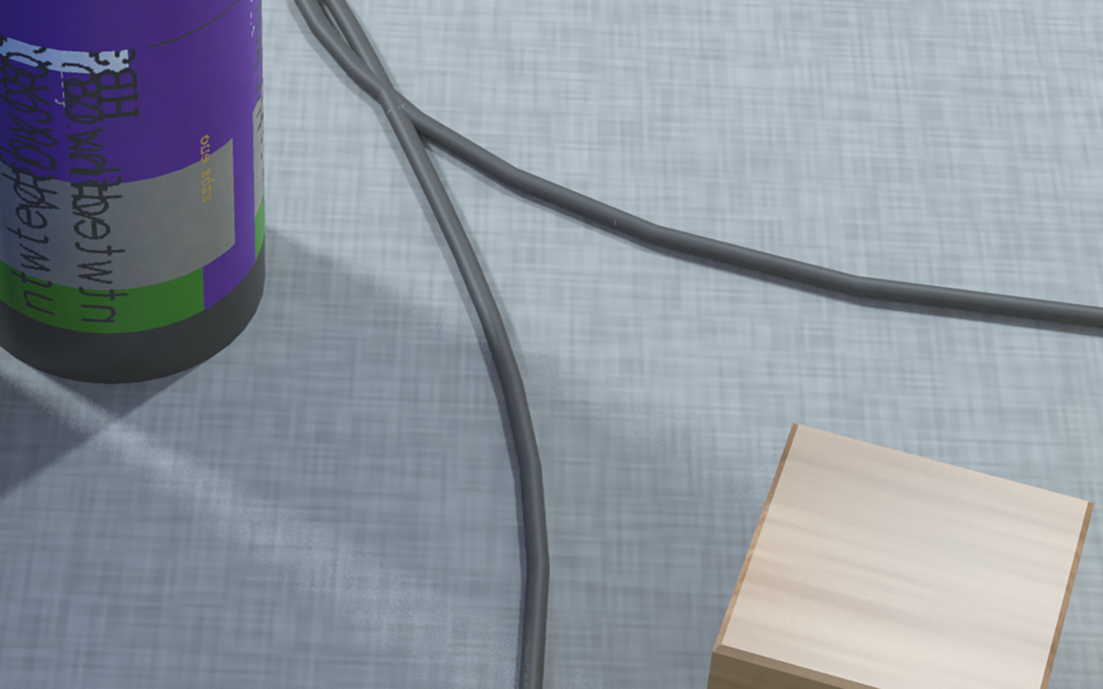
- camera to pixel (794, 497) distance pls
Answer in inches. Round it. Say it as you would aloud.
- Twenty-two inches.
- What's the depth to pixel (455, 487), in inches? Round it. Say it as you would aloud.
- Twenty-five inches.
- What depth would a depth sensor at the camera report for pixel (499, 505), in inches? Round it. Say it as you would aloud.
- Twenty-five inches.
